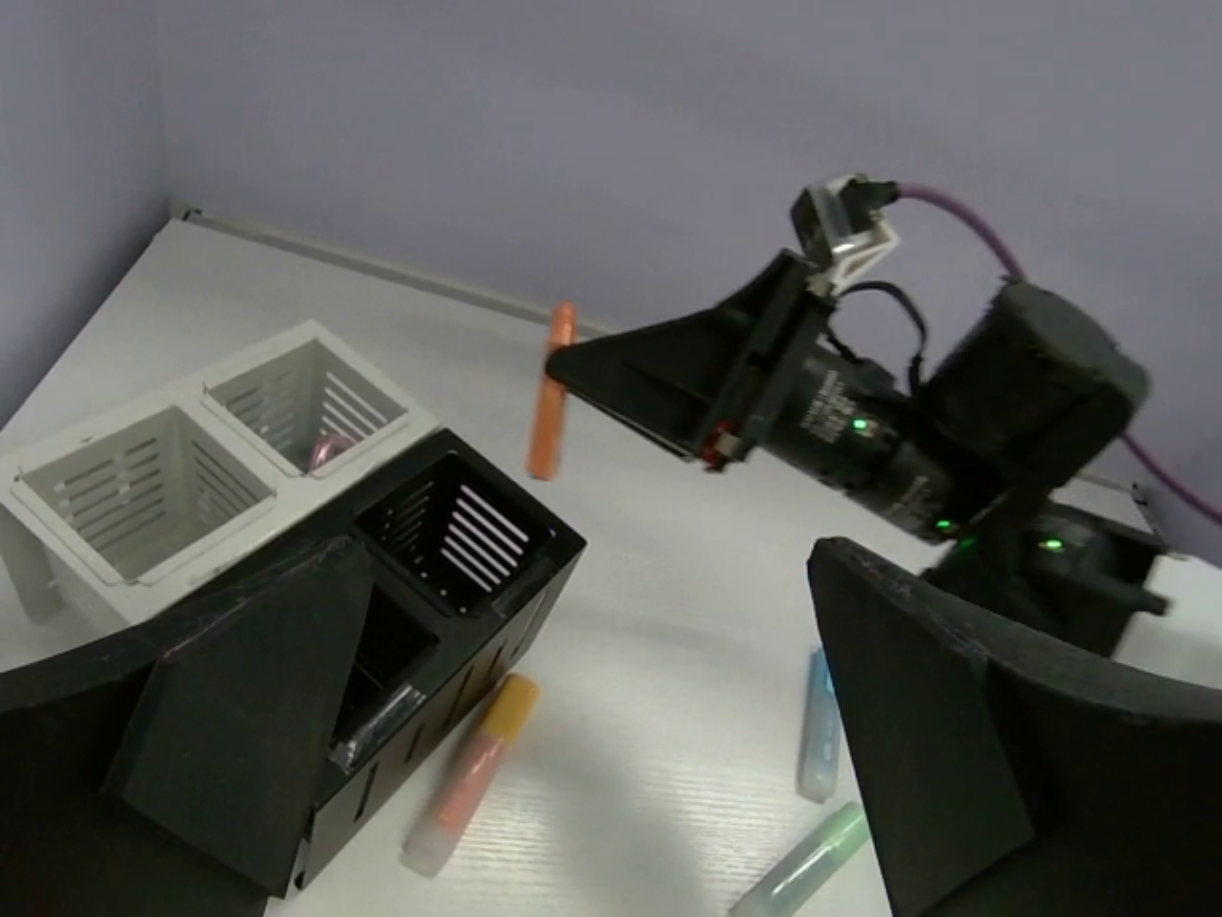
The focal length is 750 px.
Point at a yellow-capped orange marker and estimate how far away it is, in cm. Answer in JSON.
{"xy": [434, 839], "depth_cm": 39.4}
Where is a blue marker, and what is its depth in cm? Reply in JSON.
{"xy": [821, 730], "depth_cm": 52.0}
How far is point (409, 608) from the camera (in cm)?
34.1
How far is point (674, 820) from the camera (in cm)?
45.4
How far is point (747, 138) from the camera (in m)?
0.636
